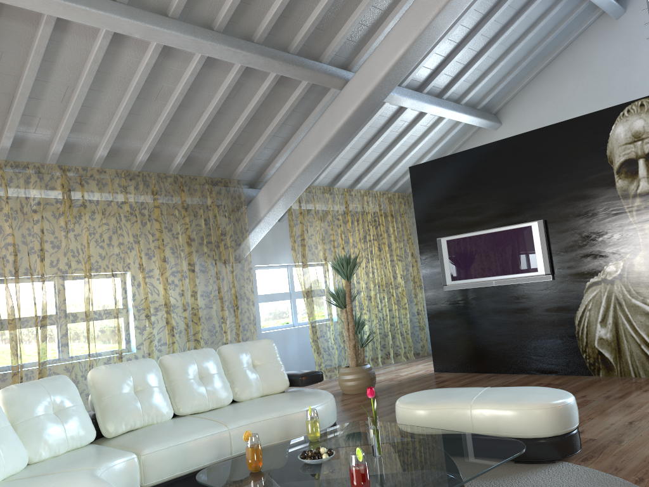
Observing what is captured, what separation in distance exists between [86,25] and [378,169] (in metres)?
4.73

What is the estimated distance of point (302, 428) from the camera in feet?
12.1

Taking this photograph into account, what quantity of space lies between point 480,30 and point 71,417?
561 centimetres

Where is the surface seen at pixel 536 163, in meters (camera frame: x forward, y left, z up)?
(6.01, -2.27, 0.86)

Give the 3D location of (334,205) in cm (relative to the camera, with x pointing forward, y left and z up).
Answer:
(1418, -26, 95)

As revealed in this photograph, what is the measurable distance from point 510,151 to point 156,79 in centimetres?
378

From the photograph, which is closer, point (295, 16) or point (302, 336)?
point (295, 16)

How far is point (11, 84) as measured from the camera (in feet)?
14.8

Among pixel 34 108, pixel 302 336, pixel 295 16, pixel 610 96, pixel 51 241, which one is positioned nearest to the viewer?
pixel 34 108

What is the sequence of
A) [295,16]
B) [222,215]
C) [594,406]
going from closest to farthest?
[594,406] < [295,16] < [222,215]

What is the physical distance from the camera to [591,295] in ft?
18.5

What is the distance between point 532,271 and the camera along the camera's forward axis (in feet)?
19.7

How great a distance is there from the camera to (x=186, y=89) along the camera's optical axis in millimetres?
5235

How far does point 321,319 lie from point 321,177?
21.0ft

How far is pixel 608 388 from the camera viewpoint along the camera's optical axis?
4983mm

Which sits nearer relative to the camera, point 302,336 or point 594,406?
point 594,406

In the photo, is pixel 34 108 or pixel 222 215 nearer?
pixel 34 108

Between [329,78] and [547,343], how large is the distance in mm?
3575

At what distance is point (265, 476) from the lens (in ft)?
8.27

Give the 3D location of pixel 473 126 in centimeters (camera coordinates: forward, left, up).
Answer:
(831, -221, 173)

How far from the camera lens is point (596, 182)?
5575 millimetres

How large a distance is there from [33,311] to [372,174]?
253 inches

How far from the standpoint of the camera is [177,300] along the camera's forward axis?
11040mm
